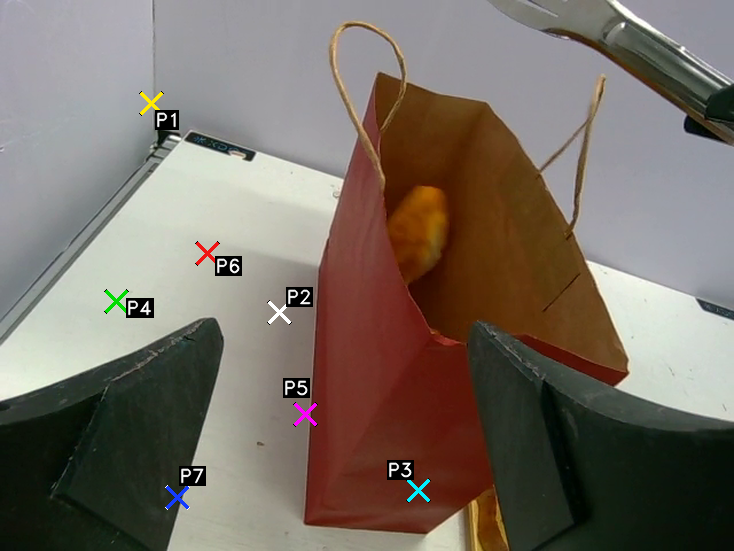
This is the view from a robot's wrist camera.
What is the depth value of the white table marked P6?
559 mm
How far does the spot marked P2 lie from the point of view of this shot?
528 mm
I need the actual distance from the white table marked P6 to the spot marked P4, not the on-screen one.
123 mm
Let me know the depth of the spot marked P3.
331 mm
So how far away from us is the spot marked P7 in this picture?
117 mm
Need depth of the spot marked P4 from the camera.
473 mm
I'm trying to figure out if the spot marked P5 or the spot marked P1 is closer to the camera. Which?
the spot marked P5
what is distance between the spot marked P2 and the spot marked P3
267 mm
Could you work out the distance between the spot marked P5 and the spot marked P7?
341 mm
